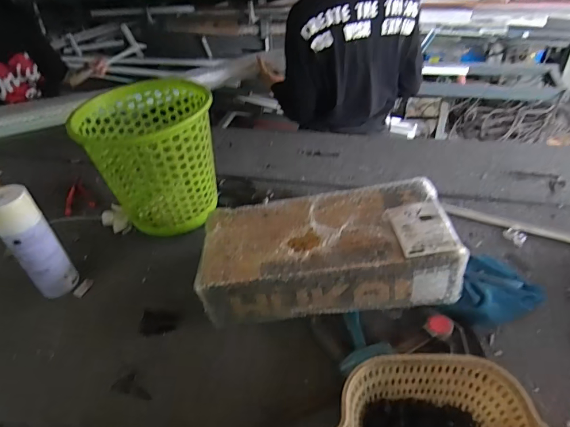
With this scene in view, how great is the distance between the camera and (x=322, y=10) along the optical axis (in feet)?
3.38

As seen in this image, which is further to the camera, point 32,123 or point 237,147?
point 32,123

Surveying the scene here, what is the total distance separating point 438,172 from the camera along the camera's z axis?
0.91 metres

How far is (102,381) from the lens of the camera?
1.827 ft

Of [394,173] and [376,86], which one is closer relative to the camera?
[394,173]

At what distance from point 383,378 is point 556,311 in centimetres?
32.4

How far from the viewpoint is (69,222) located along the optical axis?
862mm

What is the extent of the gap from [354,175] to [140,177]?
497mm

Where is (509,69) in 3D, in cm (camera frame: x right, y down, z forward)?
(140.5, -90.1, 244.6)

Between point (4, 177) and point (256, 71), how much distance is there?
871 millimetres

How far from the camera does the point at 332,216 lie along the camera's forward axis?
602 millimetres

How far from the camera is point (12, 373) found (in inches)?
22.81

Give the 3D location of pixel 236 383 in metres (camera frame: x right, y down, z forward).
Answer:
(-0.068, 0.236, 0.536)

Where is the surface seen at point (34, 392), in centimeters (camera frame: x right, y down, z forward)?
(-36.3, 26.0, 55.4)

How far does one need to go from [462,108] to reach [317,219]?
5.825 ft

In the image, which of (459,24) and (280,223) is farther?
(459,24)

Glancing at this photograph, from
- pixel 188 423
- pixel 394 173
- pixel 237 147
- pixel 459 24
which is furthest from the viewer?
pixel 459 24

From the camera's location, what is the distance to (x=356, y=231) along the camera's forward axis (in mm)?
568

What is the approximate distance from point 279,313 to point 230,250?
0.386 ft

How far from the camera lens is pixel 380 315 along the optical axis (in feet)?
2.00

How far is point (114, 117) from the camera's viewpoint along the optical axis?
78.8 centimetres

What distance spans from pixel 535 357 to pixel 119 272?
692 mm

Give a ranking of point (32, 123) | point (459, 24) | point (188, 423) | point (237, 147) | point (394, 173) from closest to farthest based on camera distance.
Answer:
point (188, 423) < point (394, 173) < point (237, 147) < point (32, 123) < point (459, 24)
